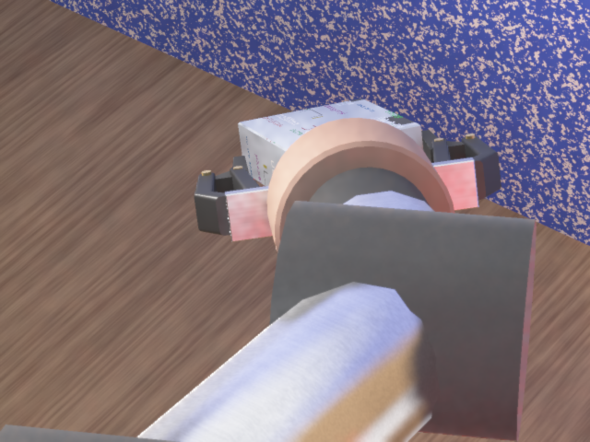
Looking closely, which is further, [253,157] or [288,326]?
[253,157]

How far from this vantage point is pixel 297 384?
2.076ft

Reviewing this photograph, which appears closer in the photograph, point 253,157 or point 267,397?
point 267,397

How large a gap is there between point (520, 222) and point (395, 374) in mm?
81

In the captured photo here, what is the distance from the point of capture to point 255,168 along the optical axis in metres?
0.991

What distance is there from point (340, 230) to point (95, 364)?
386 millimetres

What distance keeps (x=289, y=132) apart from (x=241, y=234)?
0.337ft

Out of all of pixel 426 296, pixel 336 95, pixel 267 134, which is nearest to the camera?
pixel 426 296

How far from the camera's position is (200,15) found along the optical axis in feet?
3.948

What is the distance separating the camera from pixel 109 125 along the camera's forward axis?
1.199 m

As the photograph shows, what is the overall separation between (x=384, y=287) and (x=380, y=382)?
1.61 inches

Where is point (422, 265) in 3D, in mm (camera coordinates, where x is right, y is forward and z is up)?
(44, 681, -15)

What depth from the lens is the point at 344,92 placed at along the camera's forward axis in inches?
45.67

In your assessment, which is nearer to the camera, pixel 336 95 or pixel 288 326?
pixel 288 326

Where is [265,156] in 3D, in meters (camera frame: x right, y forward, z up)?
(-0.014, 0.969, 0.032)

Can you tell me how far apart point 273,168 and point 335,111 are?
59 millimetres

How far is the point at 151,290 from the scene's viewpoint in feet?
3.584

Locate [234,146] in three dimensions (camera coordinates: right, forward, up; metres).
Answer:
(-0.036, 1.179, 0.044)

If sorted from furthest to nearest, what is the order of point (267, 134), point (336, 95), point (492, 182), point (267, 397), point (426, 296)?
point (336, 95) → point (267, 134) → point (492, 182) → point (426, 296) → point (267, 397)

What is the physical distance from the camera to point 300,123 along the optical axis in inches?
38.77

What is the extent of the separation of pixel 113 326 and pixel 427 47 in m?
0.232

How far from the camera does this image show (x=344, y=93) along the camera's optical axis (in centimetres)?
116.0

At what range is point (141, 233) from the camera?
1127mm
